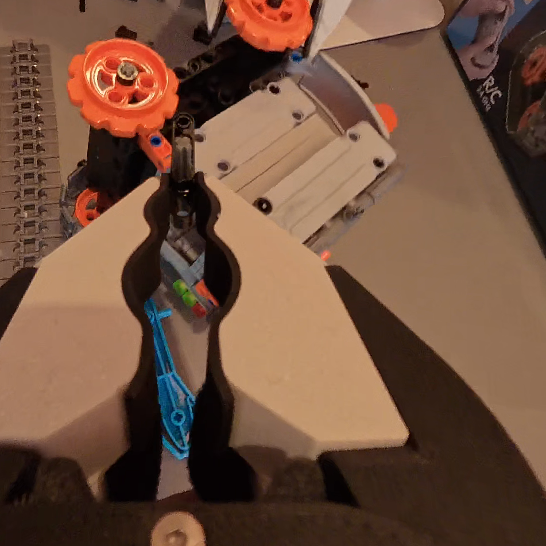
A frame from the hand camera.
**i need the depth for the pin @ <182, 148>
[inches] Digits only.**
5.2

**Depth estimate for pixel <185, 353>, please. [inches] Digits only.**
10.5

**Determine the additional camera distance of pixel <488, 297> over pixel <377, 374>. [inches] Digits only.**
10.1

